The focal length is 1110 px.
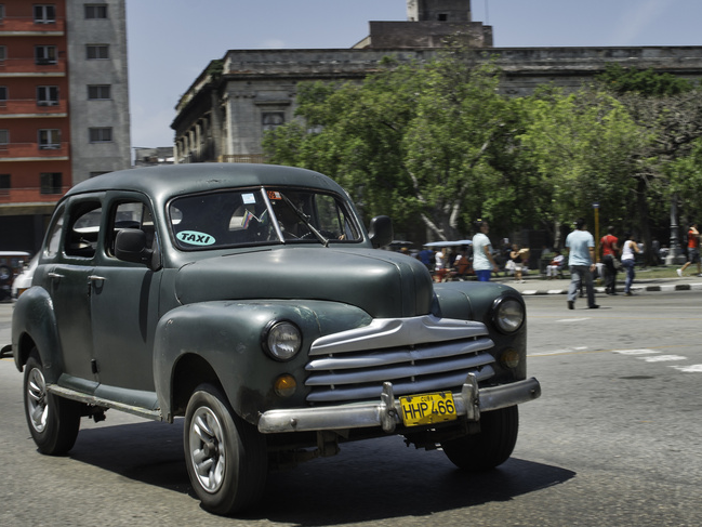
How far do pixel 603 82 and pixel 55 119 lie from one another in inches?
1319

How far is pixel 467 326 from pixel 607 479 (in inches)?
55.6

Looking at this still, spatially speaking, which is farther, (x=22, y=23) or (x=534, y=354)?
(x=22, y=23)

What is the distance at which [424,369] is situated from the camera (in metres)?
6.28

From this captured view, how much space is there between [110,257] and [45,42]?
65.6 meters

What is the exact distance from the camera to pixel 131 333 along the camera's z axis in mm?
7509

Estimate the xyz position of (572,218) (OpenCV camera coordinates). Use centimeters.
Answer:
(964, -198, 4764)

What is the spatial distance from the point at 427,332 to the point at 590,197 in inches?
1646

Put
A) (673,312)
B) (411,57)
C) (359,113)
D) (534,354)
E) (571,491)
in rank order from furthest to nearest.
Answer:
(411,57) → (359,113) → (673,312) → (534,354) → (571,491)

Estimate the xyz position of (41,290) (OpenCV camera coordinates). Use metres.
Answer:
(-2.42, 0.21, 8.89)

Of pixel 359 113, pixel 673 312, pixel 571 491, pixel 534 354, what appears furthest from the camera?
pixel 359 113

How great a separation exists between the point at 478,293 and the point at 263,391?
1765 millimetres

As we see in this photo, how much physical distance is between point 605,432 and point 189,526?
384cm

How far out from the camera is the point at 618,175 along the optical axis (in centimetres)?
4741

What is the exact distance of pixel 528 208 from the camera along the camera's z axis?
5167 centimetres

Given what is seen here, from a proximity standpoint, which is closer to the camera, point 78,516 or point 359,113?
point 78,516

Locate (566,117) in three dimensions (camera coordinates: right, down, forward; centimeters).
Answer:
(968, -656, 4918)

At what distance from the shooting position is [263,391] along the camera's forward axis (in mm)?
5991

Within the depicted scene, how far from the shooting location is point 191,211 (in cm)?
755

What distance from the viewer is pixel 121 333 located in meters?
7.63

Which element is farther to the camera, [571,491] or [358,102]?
[358,102]

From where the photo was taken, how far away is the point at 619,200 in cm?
4917

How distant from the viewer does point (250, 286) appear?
6.78m
